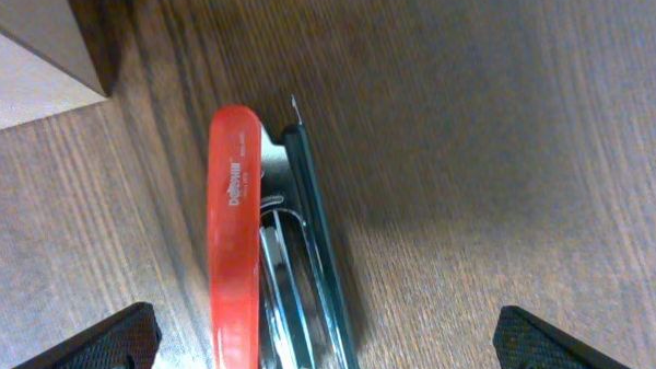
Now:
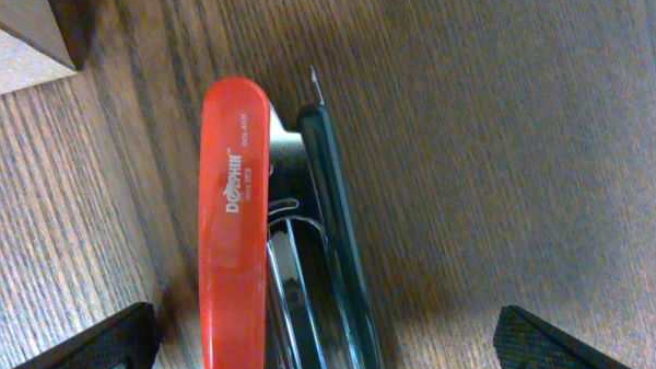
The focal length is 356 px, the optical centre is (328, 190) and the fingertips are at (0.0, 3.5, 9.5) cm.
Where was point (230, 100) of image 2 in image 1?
[230, 122]
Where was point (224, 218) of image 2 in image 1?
[227, 210]
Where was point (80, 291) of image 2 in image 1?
[109, 272]
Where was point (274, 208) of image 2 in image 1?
[265, 203]
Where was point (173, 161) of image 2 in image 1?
[183, 167]
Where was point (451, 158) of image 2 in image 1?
[402, 163]
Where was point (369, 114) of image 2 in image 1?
[337, 130]
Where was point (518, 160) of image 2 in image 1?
[456, 164]
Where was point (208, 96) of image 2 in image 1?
[213, 120]
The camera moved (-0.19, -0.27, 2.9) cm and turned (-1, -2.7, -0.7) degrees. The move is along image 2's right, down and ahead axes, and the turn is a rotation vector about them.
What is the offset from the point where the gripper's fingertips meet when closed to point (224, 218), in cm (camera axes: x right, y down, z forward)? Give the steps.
Same point in image 1: (227, 210)
Lens distortion: small
Without the rotation = (227, 210) rotated by (1, 2.7, 0.7) degrees = (245, 202)
Disparity in x = 245 − 224 = 21 px
Pixels from centre = 245 − 328 = -83 px
Depth = (focal length × move right − pixels from centre × move ahead) / disparity = (356 × (-0.19) − (-83) × 2.9) / 21 = (-67.64 − (-240.7)) / 21 = 173.06 / 21 = 8.2 cm
Right of the camera = (x − centre x) × depth / focal length = (224 − 328) × 8.2 / 356 = -2.4 cm
Down from the camera = (y − centre y) × depth / focal length = (218 − 190) × 8.2 / 356 = 0.6 cm
From the fingertips = (right, down, depth) − fingertips = (-2.4, 0.6, 8.2) − (0.0, 3.5, 9.5) = (-2.4, -2.9, -1.3) cm
If I closed now, would that point be between the fingertips? no
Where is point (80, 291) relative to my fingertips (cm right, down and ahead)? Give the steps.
Same point in image 1: (109, 272)
Lens distortion: small
Without the rotation = (109, 272) rotated by (1, 2.7, 0.7) degrees = (131, 261)
Disparity in x = 131 − 80 = 51 px
Pixels from centre = 131 − 328 = -197 px
Depth = (focal length × move right − pixels from centre × move ahead) / disparity = (356 × (-0.19) − (-197) × 2.9) / 51 = (-67.64 − (-571.3)) / 51 = 503.66 / 51 = 9.9 cm
Right of the camera = (x − centre x) × depth / focal length = (80 − 328) × 9.9 / 356 = -6.9 cm
Down from the camera = (y − centre y) × depth / focal length = (291 − 190) × 9.9 / 356 = 2.8 cm
From the fingertips = (right, down, depth) − fingertips = (-6.9, 2.8, 9.9) − (0.0, 3.5, 9.5) = (-6.9, -0.7, 0.4) cm
If I closed now, would that point be between the fingertips? no
